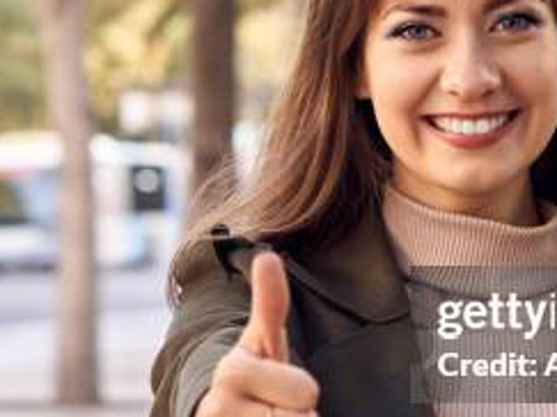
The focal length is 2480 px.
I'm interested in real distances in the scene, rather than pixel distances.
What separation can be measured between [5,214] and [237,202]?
47408mm

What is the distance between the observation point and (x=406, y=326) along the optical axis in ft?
7.04

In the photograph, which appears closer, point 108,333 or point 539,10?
point 539,10

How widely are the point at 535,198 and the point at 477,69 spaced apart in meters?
0.29

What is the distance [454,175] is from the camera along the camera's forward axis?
2.23m

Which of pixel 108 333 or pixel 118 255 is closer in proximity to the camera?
pixel 108 333

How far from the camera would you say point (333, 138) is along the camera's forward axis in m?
2.31

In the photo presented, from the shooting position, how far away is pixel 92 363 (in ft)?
53.8

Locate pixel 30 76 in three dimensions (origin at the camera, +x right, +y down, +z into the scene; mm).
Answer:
(-5673, -3020, 56919)

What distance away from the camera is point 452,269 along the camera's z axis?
224 centimetres

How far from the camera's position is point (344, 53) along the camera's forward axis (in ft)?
7.57

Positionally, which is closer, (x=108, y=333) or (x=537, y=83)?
(x=537, y=83)

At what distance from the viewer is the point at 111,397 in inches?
710

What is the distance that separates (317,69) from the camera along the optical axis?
2309mm

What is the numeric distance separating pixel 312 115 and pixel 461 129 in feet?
0.56

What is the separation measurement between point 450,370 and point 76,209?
45.7ft

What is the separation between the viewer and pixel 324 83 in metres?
2.31

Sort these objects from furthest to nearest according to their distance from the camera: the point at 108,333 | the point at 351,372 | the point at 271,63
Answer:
the point at 271,63 > the point at 108,333 > the point at 351,372

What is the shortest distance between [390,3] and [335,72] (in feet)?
0.34

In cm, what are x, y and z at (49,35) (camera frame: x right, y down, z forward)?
(-146, -110, 1582)

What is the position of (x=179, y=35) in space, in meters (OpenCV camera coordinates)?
(-1.90, -3.33, 47.81)

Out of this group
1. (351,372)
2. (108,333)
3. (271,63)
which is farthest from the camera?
(271,63)

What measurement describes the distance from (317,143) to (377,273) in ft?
0.56
